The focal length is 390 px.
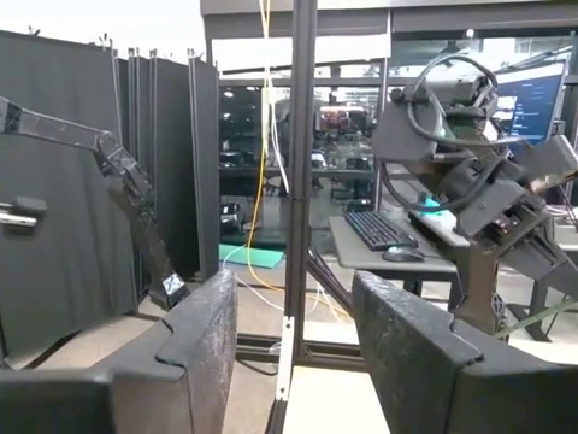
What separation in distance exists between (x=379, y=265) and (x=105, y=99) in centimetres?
192.5

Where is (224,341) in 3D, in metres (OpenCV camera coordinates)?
(-0.014, 0.027, 0.084)

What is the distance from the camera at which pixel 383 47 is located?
3.385m

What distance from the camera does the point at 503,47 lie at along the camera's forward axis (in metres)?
3.317

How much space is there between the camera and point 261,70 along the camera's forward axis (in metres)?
3.463

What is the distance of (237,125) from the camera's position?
11.660 feet

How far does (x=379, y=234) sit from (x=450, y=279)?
298 mm

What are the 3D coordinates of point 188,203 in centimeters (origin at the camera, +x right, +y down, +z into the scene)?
(-78.3, -10.8, 298.9)

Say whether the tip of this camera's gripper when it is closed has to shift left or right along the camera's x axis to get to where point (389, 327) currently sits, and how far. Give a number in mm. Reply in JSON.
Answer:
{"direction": "right", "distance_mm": 18}

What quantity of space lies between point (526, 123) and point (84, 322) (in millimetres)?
2447

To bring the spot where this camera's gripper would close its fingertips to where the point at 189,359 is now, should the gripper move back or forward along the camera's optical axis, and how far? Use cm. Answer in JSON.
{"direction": "back", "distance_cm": 5.0}

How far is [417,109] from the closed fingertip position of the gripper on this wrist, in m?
0.297

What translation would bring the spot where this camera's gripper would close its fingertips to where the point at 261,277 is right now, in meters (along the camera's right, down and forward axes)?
(-0.237, 0.497, 3.198)

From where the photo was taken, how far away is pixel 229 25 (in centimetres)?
339.6

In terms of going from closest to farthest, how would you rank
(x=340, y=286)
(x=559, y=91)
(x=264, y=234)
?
(x=340, y=286)
(x=559, y=91)
(x=264, y=234)

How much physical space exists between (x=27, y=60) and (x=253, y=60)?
6.501 feet

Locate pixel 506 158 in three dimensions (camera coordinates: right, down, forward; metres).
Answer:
(0.196, -0.053, 0.363)

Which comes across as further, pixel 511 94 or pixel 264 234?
pixel 264 234

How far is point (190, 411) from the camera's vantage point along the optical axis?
0.060 meters

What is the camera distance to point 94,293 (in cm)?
234.9

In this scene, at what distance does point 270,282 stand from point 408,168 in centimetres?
290.3

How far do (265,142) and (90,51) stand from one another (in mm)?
1654

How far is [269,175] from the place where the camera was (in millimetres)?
3680

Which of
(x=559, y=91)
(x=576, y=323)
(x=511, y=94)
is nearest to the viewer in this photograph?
(x=559, y=91)

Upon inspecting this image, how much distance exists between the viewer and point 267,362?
0.809 meters

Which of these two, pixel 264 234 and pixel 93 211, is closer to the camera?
pixel 93 211

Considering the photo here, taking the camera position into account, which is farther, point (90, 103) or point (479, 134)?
point (90, 103)
